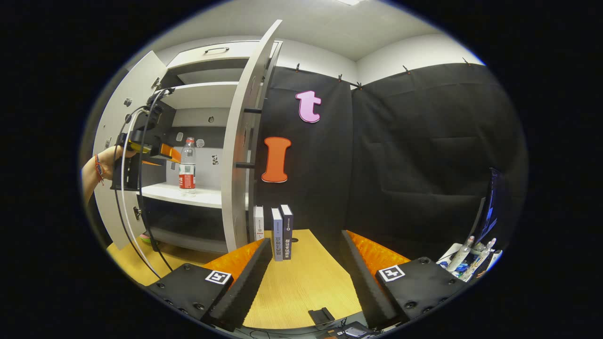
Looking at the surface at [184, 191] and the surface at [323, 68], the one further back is the surface at [323, 68].
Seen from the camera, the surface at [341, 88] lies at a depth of 97 centimetres.
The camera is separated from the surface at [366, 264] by 8 centimetres.
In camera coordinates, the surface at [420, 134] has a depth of 61 centimetres.
